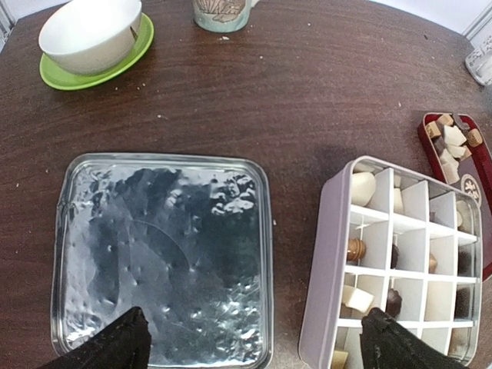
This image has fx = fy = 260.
In this image, would the white bowl at (89, 34) be right or left of the lid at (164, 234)?
left

Which way, left or right, should the white divided box at (438, 313) be dragged across the image to reach the lid?
left

What lateral direction should the gripper take to retreat from the patterned mug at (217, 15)?
right

Which direction on screen, down or up, brings the white divided box at (438, 313) to the patterned mug?
up

